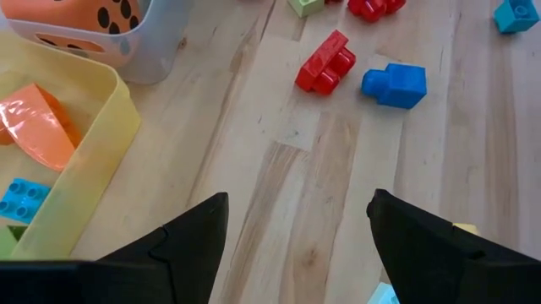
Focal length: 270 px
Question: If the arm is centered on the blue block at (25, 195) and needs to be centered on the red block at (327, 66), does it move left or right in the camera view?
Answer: right

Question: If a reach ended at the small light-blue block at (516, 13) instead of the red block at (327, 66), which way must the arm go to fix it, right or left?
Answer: left

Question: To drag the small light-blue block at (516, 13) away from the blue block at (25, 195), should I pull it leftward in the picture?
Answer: no

